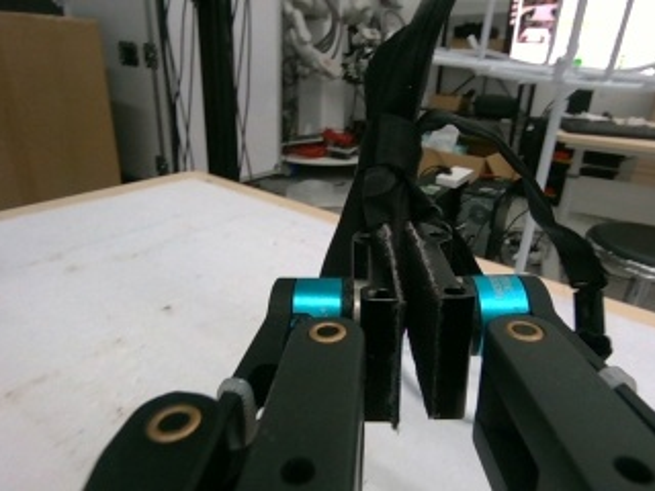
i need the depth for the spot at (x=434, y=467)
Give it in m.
~0.241 metres

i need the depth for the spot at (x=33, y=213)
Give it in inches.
~22.2 inches

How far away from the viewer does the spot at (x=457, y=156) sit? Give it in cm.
~253.0 centimetres

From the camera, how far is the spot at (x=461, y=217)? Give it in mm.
~1704 millimetres

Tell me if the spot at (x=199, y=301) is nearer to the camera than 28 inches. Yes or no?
yes

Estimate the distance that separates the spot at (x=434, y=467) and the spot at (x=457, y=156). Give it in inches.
~97.4 inches

